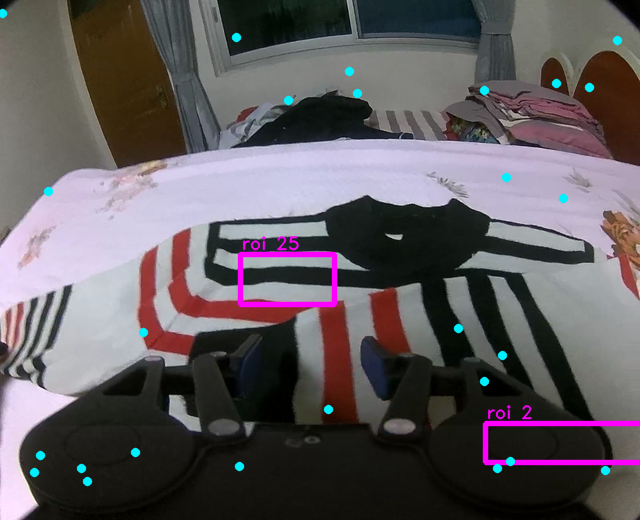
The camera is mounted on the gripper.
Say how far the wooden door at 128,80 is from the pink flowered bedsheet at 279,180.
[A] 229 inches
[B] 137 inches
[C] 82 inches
C
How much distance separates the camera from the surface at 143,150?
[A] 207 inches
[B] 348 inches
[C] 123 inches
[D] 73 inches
D
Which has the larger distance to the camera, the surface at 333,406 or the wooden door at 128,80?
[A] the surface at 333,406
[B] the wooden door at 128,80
B
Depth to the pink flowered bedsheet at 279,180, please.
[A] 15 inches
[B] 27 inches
A
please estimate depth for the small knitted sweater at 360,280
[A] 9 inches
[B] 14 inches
A
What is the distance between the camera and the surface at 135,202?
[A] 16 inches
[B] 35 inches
A
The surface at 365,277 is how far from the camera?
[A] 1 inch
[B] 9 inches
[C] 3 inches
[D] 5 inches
B
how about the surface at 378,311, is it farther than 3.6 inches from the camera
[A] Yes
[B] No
A
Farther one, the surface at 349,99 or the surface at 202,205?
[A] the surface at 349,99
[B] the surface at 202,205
A
